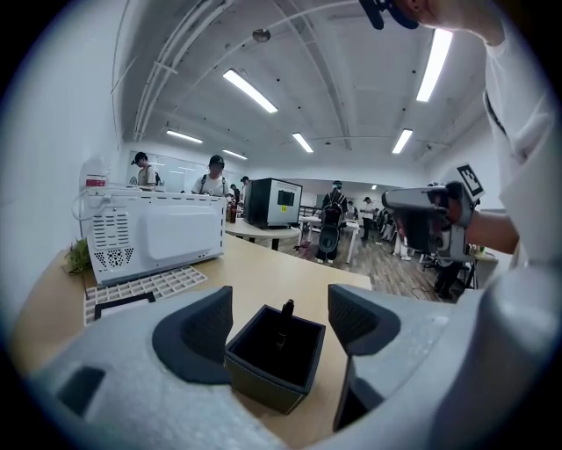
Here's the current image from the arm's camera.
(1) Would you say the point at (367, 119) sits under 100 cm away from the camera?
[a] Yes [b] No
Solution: b
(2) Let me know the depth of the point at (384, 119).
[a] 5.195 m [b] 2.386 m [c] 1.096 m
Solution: b
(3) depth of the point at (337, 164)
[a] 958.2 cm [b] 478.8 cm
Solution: b
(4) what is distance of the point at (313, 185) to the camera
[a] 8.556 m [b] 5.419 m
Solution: b
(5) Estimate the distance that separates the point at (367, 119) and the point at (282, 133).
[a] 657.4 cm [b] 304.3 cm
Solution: b
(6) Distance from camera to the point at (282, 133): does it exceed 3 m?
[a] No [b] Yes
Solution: b
